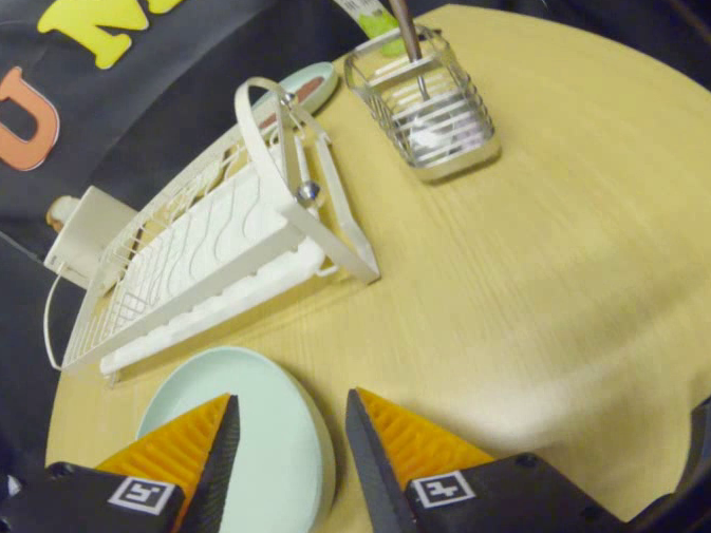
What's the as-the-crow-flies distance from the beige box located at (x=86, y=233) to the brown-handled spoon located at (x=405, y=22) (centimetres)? 62.8 centimetres
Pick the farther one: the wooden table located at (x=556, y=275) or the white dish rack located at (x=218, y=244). the white dish rack
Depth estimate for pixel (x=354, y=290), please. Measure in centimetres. 23.5 centimetres
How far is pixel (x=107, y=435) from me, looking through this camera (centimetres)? 29.2 centimetres
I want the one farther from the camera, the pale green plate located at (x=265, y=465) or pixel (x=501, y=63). pixel (x=501, y=63)
